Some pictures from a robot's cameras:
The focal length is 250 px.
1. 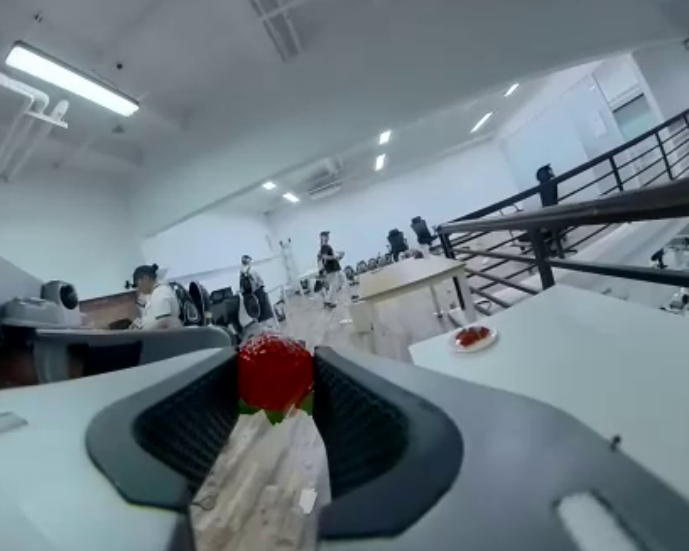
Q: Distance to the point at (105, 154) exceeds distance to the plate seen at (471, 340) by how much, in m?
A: 1.25 metres farther.
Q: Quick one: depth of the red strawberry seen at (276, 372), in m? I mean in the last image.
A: Depth: 0.09 metres.
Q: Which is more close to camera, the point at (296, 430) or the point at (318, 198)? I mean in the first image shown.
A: The closer one is the point at (296, 430).
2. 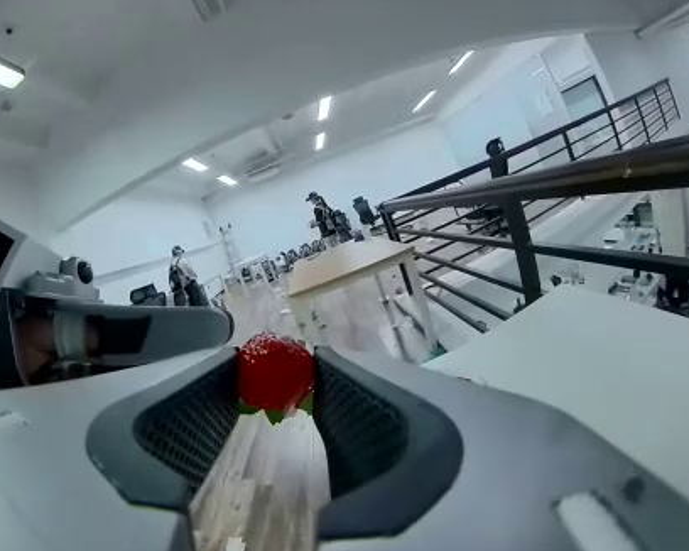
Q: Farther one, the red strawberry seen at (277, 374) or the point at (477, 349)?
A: The point at (477, 349), by depth.
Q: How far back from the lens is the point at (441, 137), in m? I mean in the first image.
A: The camera is 5.23 metres from the point at (441, 137).
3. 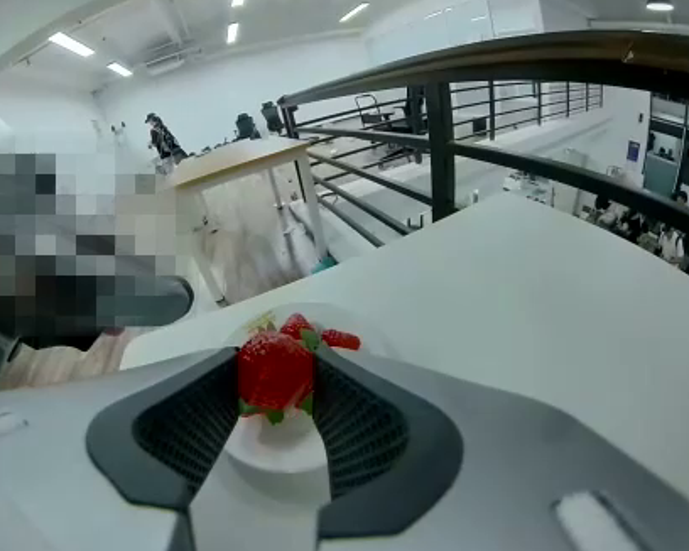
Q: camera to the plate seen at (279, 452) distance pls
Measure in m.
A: The camera is 0.17 metres from the plate seen at (279, 452).
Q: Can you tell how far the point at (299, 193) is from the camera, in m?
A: Looks like 2.24 metres.
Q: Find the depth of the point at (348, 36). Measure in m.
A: About 4.68 metres from the camera.
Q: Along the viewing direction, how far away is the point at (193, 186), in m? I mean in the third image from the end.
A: Estimated at 2.65 metres.
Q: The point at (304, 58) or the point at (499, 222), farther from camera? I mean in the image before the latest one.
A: My answer is the point at (499, 222).
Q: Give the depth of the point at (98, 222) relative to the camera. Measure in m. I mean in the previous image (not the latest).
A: Close to 2.51 metres.
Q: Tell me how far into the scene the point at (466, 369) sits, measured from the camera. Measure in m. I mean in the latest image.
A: Around 0.21 metres.
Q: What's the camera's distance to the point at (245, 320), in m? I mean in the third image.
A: The point at (245, 320) sits about 0.28 metres away.
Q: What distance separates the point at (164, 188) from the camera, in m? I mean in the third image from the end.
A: It's 2.66 metres away.
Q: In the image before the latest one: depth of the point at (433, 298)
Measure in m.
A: It's roughly 2.03 metres from the lens.
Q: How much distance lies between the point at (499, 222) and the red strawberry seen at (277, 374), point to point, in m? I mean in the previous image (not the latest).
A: Roughly 3.44 metres in a straight line.
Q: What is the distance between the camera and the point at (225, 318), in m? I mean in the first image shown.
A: About 3.23 metres from the camera.
